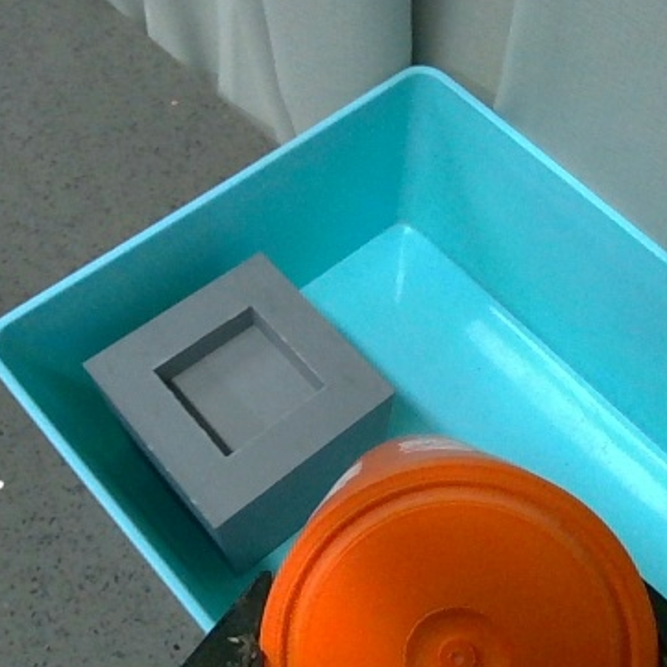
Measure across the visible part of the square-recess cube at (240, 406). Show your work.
Actual size ≈ 9.0 cm
Endpoints: (161, 469), (336, 333)
Size in pixels = √((336 - 161)² + (469 - 333)²) = 222 px
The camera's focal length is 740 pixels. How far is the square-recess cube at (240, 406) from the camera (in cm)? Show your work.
Depth = focal length · actual size / size in pixels = 740 · 9.0 / 222 = 30.0 cm
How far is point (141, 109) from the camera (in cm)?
46.4
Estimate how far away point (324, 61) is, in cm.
34.8
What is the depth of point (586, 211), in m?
0.32
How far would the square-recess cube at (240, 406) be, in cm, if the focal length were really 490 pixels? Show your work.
Depth = focal length · actual size / size in pixels = 490 · 9.0 / 222 = 19.9 cm
